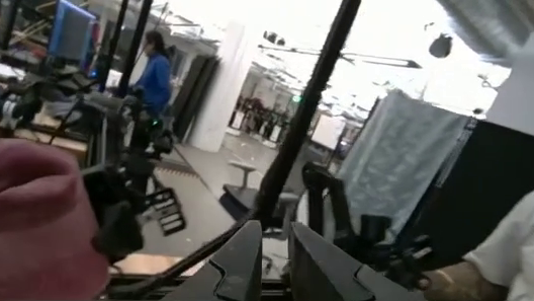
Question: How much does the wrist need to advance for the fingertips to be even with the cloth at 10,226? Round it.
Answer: Approx. 15 cm

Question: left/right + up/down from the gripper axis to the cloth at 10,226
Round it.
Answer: 21 cm to the left, 7 cm down

